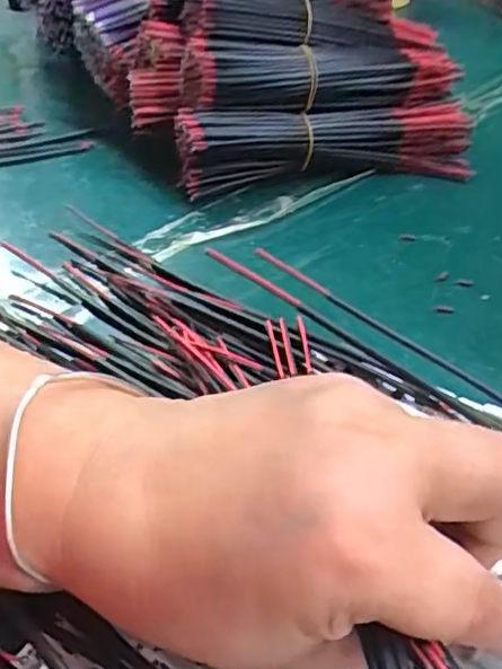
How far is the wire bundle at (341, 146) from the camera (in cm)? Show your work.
Edge pixels: (178, 153), (469, 144)
Physical span: about 18.9 cm
Apparent span = sqrt((469 - 178)^2 + (153 - 144)^2) = 291 px
Focal length: about 660 px
Depth = focal length * physical span / apparent span = 660 * 18.9 / 291 = 42.9 cm
